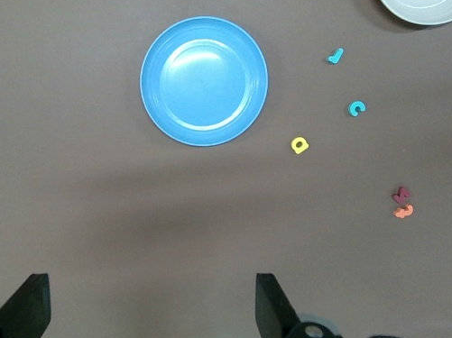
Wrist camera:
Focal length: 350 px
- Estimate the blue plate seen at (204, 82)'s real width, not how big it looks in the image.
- 19.6 centimetres.
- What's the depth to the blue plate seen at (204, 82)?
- 55.4 centimetres.
